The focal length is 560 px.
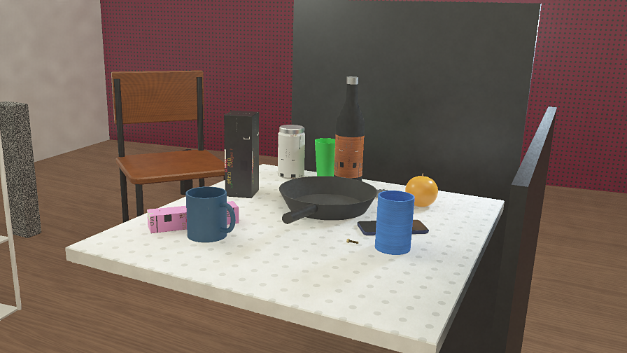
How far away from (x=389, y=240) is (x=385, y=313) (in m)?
0.238

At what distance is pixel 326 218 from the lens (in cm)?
128.7

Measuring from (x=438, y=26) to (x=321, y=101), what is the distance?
1.465ft

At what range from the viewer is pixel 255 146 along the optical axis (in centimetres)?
142.4

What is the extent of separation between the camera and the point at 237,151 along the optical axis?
140.1cm

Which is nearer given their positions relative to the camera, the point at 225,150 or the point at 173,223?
the point at 173,223

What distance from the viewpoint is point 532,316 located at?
87.79 inches

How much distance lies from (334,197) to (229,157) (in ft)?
0.934

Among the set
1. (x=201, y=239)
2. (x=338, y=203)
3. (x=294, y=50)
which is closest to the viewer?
(x=201, y=239)

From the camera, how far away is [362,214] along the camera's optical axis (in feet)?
4.374

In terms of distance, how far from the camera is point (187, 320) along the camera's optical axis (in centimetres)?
212.0

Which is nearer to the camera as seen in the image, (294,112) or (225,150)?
(225,150)

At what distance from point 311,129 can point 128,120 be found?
1.106m

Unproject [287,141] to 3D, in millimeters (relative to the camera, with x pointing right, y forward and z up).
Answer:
(-72, 1576, 99)

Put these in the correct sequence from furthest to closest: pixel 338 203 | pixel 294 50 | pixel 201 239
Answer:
pixel 294 50 > pixel 338 203 > pixel 201 239

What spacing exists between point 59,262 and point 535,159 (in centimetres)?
232.4

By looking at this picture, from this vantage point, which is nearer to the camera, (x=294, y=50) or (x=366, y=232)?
(x=366, y=232)

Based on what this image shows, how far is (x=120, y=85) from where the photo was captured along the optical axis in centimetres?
255.2

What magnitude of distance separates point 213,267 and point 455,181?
37.54 inches

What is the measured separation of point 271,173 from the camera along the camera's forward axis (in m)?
1.664

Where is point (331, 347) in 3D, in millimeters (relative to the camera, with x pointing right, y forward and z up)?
(63, 1973, -600)

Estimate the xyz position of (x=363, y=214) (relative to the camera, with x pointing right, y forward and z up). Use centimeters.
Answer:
(11.9, 133.5, -9.0)

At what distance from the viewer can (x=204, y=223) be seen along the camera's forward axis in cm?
113.0
